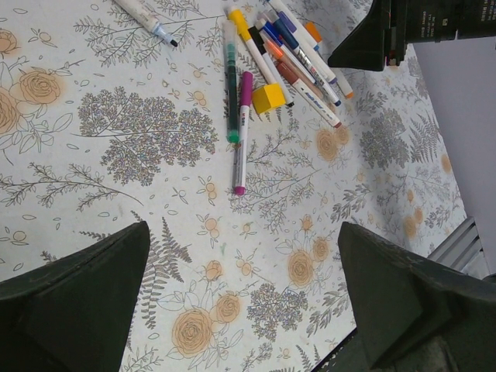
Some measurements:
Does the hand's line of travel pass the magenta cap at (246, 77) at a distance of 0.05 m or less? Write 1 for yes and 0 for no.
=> 0
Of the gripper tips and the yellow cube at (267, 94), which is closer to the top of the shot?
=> The yellow cube at (267, 94).
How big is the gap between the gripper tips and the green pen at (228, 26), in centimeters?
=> 31.0 cm.
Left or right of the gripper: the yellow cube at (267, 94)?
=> Right.
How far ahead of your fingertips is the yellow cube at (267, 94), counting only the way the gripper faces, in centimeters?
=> 23.6 cm.
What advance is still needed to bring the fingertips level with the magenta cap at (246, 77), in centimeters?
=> 25.5 cm.
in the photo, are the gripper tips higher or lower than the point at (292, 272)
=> Higher.
